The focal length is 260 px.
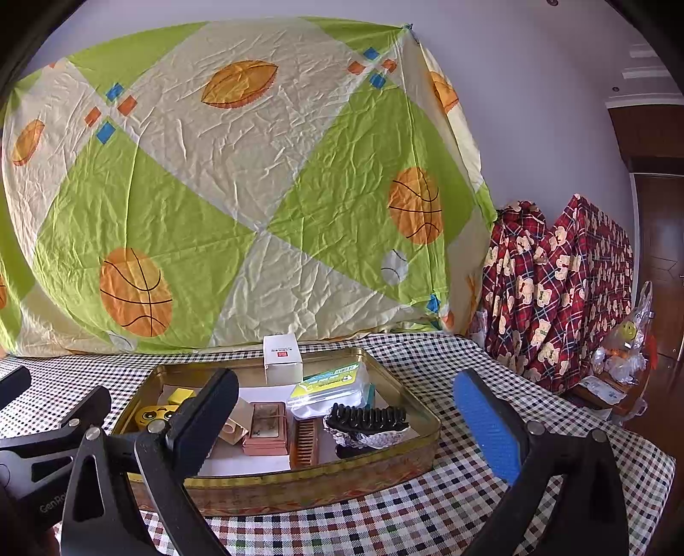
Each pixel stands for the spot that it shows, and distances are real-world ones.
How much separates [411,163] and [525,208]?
42.3 cm

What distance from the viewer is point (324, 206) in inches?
17.46

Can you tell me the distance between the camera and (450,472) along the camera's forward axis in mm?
183

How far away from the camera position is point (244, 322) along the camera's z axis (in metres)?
0.430

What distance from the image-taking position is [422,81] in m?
0.469

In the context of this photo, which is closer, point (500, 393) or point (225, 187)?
point (500, 393)

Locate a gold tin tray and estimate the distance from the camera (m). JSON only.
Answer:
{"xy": [299, 481], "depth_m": 0.145}

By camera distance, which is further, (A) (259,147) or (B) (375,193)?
(B) (375,193)

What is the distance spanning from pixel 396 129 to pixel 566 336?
646 millimetres

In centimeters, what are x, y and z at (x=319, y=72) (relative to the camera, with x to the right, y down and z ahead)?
(-5.1, -45.0, 39.2)

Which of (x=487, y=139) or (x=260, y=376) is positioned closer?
(x=260, y=376)

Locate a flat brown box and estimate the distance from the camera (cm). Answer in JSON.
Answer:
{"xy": [267, 427], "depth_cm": 22.5}

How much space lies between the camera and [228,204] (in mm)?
385

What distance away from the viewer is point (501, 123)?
1.825 feet

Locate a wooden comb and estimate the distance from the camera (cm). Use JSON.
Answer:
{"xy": [304, 442], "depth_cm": 21.3}

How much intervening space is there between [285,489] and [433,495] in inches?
4.70

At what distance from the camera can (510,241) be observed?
1.942ft

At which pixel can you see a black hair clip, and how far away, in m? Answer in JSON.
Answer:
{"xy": [367, 418], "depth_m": 0.206}

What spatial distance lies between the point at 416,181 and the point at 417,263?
0.171m

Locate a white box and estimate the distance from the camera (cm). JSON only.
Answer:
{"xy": [281, 356], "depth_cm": 27.5}

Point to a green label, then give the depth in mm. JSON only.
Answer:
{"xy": [328, 384], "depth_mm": 243}

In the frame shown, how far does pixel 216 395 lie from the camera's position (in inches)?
3.29

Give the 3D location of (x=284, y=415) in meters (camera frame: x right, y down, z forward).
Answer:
(-0.063, 0.128, 0.254)
